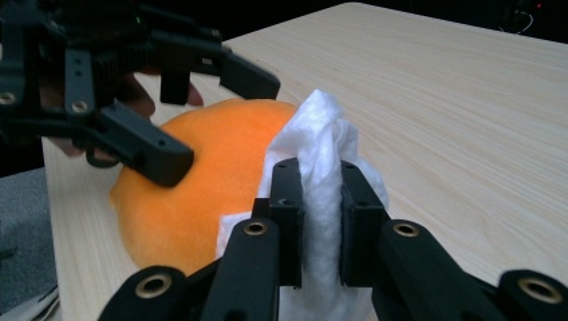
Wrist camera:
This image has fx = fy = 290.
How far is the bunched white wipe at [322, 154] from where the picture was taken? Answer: about 3.5 in
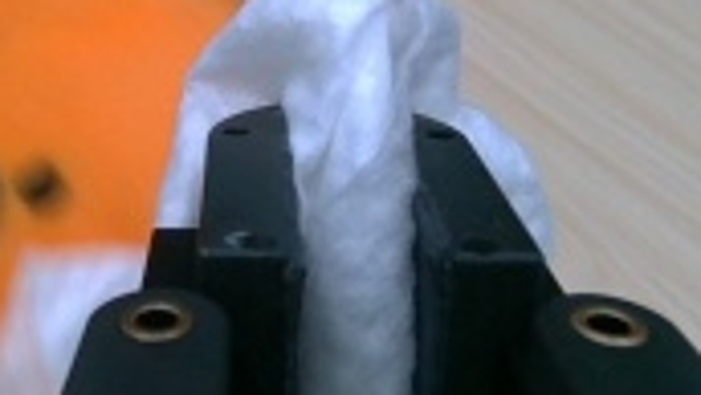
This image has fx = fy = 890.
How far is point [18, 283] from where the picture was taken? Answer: about 4.1 in
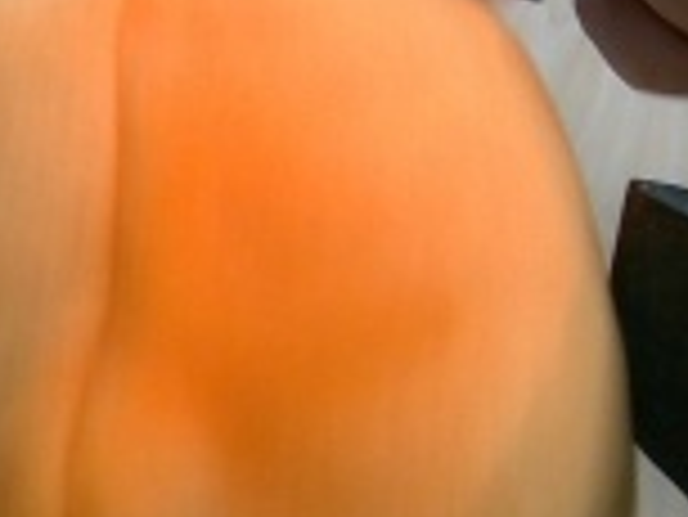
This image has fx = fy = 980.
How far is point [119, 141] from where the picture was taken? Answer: about 3.5 in
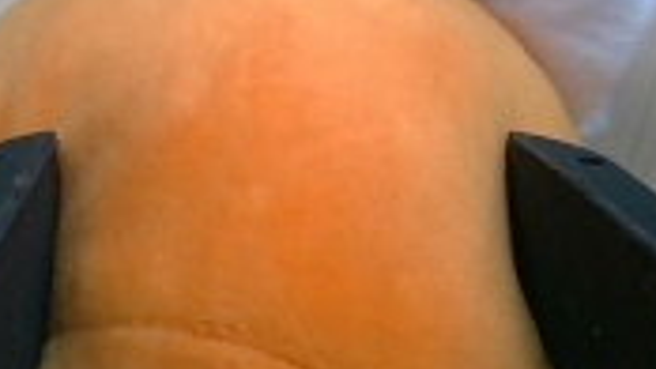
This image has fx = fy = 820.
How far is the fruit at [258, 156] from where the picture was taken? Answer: about 3.3 in
